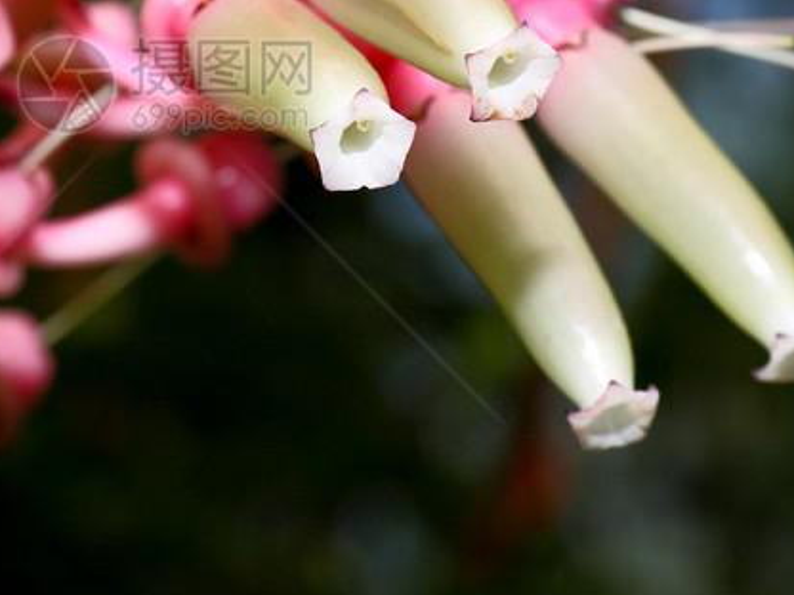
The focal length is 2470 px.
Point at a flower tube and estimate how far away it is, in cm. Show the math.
Location: (529, 258)
Edge pixels: (415, 75), (636, 441)
Apparent size = sqrt((636 - 415)**2 + (441 - 75)**2) = 428 px
Actual size ~ 2.5 cm
Distance from the camera = focal length * actual size / apparent size = 2470 * 2.5 / 428 = 14.4 cm
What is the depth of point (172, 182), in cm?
18.7
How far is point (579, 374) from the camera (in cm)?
14.2
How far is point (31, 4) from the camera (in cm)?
17.0
